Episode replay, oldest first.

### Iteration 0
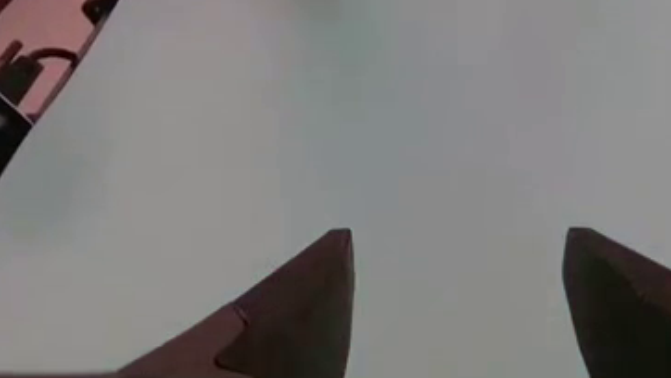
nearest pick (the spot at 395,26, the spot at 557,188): the spot at 557,188

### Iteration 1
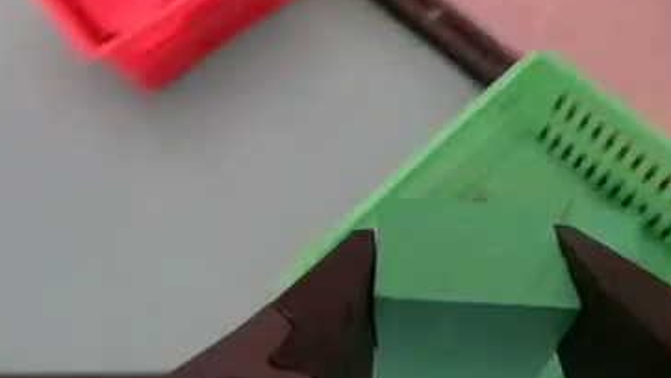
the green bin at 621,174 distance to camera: 0.25 metres
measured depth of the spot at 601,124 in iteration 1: 0.25 metres
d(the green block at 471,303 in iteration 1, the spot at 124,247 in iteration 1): 0.23 metres
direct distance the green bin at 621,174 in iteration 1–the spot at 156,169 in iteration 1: 0.22 metres
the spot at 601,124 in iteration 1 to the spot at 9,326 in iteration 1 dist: 0.27 metres
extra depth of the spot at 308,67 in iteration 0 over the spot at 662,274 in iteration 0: 0.25 metres
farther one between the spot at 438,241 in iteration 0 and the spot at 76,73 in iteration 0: the spot at 76,73 in iteration 0
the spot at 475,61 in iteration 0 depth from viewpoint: 0.30 metres
